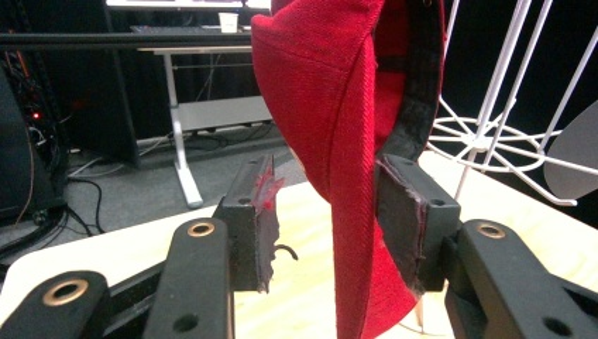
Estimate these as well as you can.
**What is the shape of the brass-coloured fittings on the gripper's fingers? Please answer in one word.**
Round

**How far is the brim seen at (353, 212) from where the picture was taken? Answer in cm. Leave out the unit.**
10.0

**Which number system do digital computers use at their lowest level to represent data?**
The binary system.

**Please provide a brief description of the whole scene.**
A black two-fingered gripper is positioned around a red fabric item with a dark inner band, above a pale tabletop. A white wire rack stands on the right. In the background, there is a desk with a white leg, a white cup and several cables on a grey floor.

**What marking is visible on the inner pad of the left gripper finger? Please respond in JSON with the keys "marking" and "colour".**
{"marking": "smudges", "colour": "red"}

